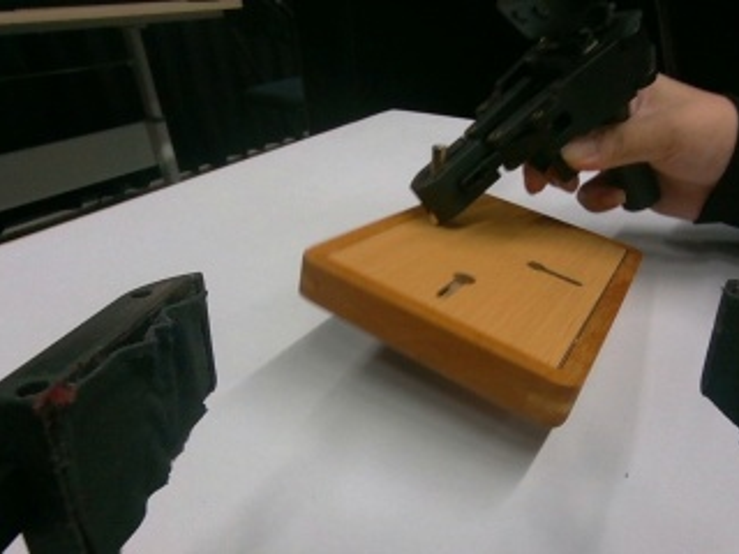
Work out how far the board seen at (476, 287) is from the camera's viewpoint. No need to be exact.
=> 21 cm, roughly.
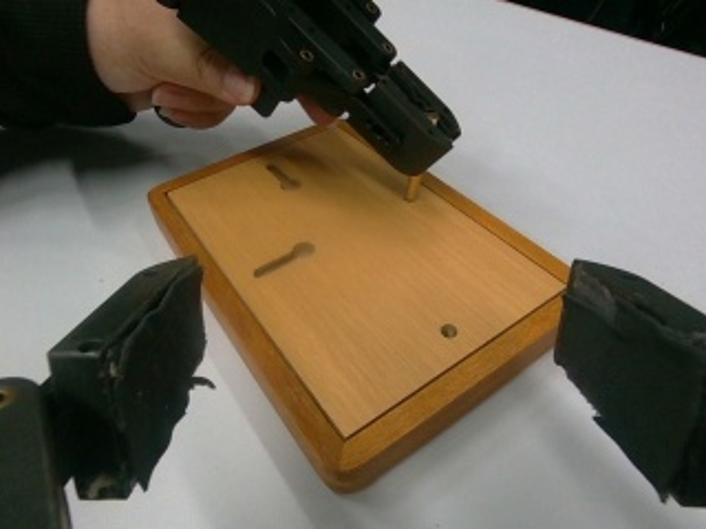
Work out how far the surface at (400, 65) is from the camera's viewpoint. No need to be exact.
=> 20 cm, roughly.
